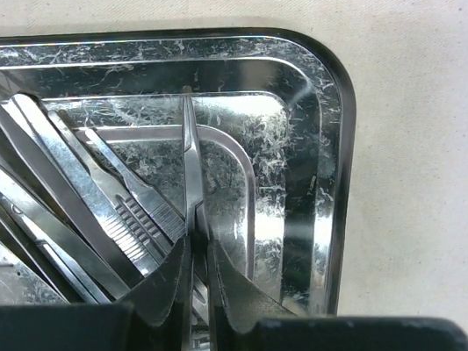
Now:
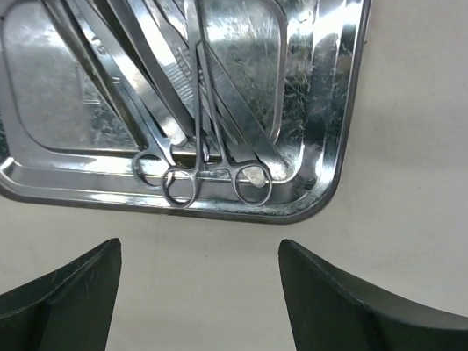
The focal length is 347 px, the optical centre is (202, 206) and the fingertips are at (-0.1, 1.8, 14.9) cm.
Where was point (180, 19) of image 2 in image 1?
[121, 165]
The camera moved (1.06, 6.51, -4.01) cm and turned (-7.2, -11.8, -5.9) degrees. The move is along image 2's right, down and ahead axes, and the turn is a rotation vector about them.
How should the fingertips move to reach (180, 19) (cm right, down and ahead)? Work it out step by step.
In image 1: (121, 165)
Lens distortion: small
Corrected for the turn = (121, 165) rotated by (7.2, 11.8, 5.9) degrees = (200, 117)
Disparity in y = 117 - 19 = 98 px
Pixels from centre = 117 - 206 = -89 px
Depth = (focal length * move down - pixels from centre * move ahead) / disparity = (347 * 6.51 - (-89) * (-4.01)) / 98 = (2258.97 - 356.89) / 98 = 1902.08 / 98 = 19.4 cm
Right of the camera ≈ -1.3 cm
Down from the camera ≈ -10.6 cm
From the fingertips = (right, down, depth) - fingertips = (-1.3, -10.6, 19.4) - (-0.1, 1.8, 14.9) = (-1.2, -12.4, 4.5) cm
If I closed now, would that point be between the fingertips? no
